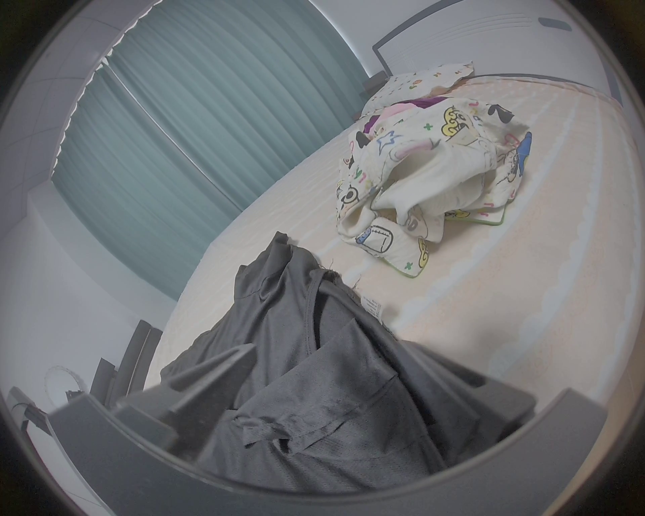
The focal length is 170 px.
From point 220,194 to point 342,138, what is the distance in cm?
120.6

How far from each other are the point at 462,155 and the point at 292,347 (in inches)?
8.60

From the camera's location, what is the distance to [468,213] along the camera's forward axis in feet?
0.482

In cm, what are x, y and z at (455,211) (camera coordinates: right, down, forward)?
(14.0, -4.9, 15.3)

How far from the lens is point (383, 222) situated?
0.143m

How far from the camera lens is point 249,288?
1.013 ft

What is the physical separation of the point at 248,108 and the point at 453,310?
67.53 inches

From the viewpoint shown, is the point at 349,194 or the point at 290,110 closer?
the point at 349,194

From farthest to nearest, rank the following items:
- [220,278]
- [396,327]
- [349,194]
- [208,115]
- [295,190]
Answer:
[208,115] > [295,190] > [220,278] > [349,194] > [396,327]

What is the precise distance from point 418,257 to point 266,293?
8.26 inches

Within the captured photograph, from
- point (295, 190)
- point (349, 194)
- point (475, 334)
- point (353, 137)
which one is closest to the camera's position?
point (475, 334)

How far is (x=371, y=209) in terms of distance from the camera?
0.162 meters

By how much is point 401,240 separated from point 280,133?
5.138 feet

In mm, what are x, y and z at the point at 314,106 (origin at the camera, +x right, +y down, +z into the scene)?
(-67, -1269, 1172)

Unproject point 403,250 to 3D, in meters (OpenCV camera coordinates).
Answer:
(0.071, -0.006, 0.144)

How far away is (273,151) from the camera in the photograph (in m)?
1.316

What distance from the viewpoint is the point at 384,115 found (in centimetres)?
26.3

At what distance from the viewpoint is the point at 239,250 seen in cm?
56.4

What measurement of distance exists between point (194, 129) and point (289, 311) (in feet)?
5.728

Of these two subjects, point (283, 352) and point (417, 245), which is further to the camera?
point (283, 352)

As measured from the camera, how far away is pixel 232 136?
3.818 ft

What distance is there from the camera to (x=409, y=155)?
113 mm

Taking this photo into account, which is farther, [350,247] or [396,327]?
[350,247]
